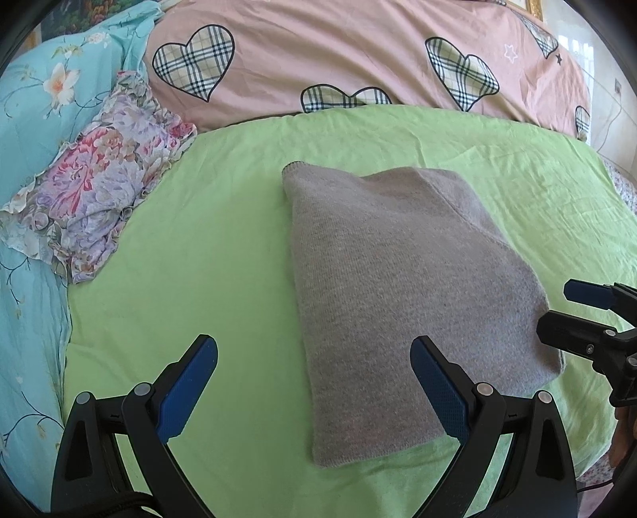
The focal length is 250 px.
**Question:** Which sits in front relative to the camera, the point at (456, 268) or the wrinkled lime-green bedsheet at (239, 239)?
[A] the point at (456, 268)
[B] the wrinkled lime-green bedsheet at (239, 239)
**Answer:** [A]

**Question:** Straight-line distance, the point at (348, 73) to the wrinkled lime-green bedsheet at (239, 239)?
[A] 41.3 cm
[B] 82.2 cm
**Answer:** [A]

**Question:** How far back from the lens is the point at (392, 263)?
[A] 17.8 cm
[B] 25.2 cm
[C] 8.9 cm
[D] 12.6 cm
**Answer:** [A]

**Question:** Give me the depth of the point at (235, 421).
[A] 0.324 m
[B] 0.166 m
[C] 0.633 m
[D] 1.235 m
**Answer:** [B]

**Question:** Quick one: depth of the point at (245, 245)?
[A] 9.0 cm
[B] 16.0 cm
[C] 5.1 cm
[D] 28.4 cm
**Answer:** [D]

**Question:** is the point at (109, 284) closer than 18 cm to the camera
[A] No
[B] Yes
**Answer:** [A]

